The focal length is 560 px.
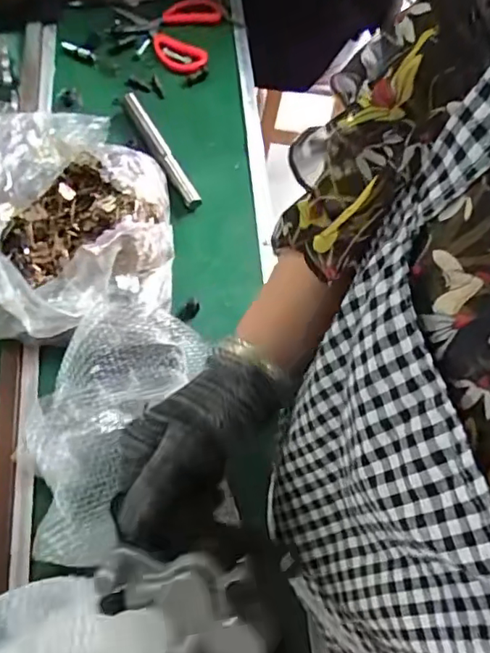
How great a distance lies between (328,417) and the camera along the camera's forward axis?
0.288m

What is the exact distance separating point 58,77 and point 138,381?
0.464 metres

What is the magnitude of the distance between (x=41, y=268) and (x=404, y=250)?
1.390ft

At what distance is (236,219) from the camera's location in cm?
66.6

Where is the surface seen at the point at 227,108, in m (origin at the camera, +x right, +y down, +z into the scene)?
(-0.024, -0.284, 0.720)

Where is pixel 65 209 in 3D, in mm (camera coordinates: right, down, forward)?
(-190, -124, 578)

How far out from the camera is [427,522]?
0.220 m

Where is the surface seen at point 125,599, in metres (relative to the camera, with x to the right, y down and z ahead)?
(-0.062, 0.140, 0.284)

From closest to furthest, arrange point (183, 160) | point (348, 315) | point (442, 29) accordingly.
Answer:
1. point (442, 29)
2. point (348, 315)
3. point (183, 160)

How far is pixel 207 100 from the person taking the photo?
72.5cm

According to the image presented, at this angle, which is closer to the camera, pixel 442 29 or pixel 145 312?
pixel 442 29

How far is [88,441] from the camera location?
401 mm

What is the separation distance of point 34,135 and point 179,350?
292 mm

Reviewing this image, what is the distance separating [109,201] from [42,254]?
0.089m

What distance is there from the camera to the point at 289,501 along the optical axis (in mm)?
333

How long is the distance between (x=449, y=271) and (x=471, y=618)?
135 mm

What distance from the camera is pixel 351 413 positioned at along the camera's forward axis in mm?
257

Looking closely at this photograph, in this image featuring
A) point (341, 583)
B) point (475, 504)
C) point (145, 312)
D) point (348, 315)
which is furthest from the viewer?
point (145, 312)

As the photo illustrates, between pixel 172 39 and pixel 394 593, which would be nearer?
pixel 394 593

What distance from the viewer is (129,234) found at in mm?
542

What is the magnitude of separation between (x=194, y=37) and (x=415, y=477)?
736mm

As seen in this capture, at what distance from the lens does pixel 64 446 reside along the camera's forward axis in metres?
0.398

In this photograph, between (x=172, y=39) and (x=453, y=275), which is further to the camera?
(x=172, y=39)
